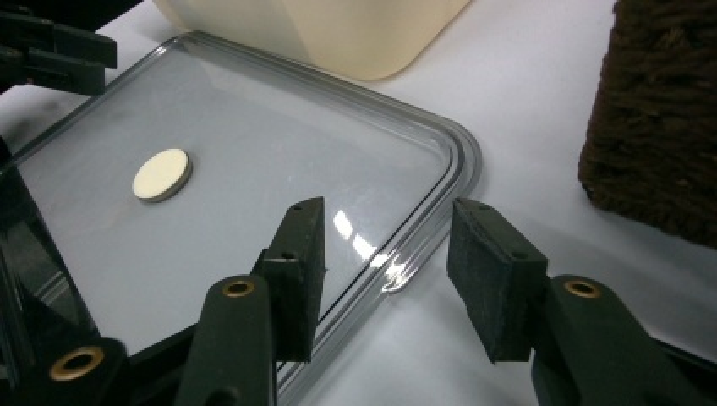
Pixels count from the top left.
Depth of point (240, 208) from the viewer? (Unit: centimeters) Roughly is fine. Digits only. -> 18
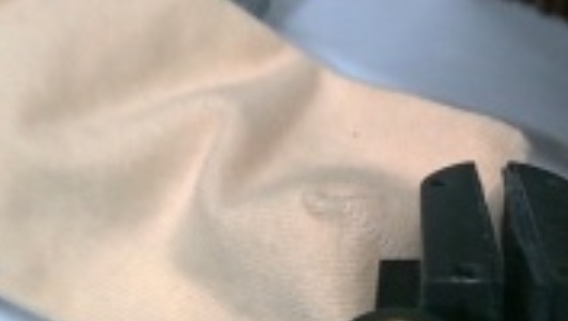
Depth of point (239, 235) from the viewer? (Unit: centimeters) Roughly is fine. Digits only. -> 10
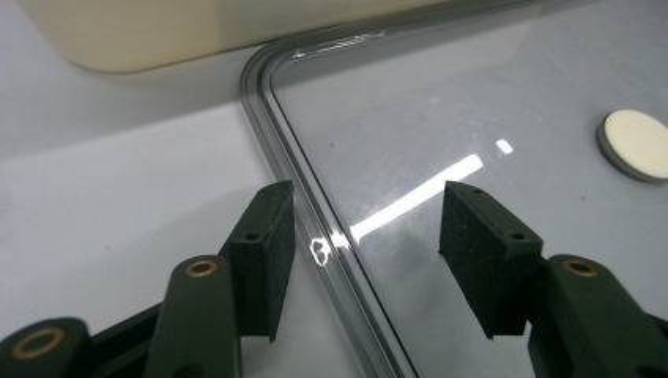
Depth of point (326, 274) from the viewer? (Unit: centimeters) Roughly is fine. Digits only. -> 11
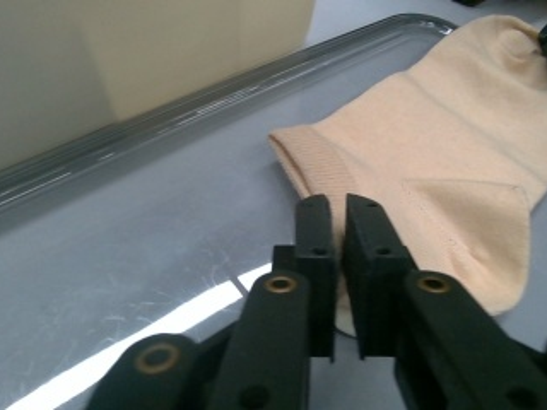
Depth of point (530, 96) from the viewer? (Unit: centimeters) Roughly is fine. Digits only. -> 16
